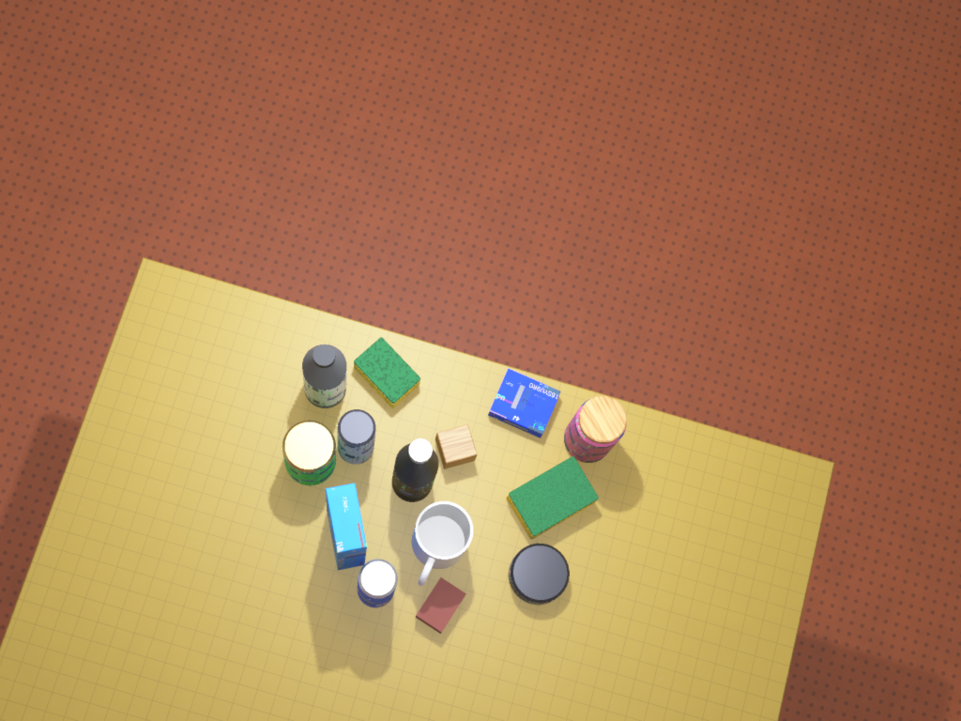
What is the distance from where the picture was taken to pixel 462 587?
7.066 feet

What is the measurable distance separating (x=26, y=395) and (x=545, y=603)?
3.946 ft

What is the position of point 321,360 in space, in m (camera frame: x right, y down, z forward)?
(-0.215, 0.001, 2.030)

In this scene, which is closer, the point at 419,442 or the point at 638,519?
the point at 419,442

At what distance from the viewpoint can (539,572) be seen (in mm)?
2134

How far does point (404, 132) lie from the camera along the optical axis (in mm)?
3032

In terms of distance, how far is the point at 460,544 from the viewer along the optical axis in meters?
2.165

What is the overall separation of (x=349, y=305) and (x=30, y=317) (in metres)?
0.607

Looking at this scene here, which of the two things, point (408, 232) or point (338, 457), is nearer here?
point (338, 457)

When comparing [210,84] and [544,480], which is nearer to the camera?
[544,480]

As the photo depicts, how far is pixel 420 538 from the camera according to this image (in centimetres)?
216.2

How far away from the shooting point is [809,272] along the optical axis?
3033 mm

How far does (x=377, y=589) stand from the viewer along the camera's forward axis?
6.591ft

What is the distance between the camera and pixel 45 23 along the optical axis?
3.023 metres

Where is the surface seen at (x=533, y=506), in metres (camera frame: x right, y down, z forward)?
(0.076, 0.209, 2.154)

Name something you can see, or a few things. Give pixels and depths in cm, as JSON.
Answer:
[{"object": "bottle", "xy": [325, 375], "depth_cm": 206.0}, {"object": "sponge", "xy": [552, 498], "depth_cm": 216.0}]

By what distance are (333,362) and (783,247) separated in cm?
131.0

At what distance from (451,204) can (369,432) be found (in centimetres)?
102.9
